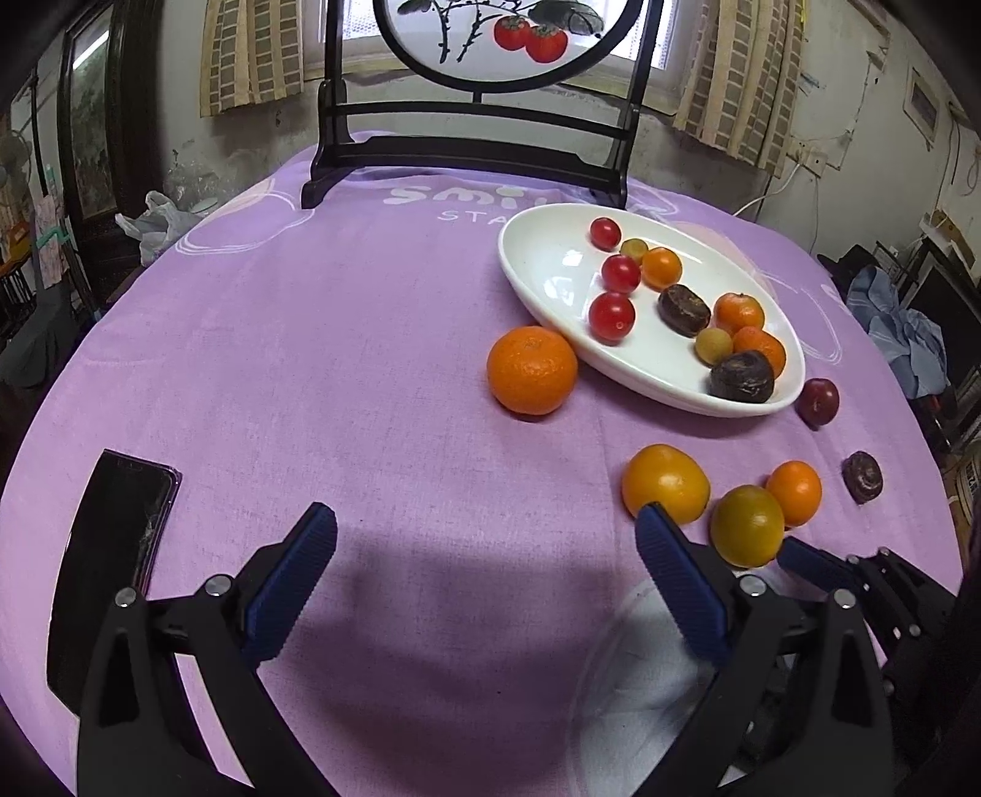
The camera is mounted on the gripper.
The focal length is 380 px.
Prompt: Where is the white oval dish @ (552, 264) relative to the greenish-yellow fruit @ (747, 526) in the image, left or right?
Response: left

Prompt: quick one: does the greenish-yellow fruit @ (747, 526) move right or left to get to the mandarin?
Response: left

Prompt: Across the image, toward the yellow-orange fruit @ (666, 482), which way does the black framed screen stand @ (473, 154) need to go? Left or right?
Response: right

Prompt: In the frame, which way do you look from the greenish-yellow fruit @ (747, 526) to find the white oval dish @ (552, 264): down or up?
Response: up

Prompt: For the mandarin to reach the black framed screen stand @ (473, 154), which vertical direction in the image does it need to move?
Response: up

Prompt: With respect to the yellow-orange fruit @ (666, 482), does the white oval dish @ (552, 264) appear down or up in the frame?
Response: up

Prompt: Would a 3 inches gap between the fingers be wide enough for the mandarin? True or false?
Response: true

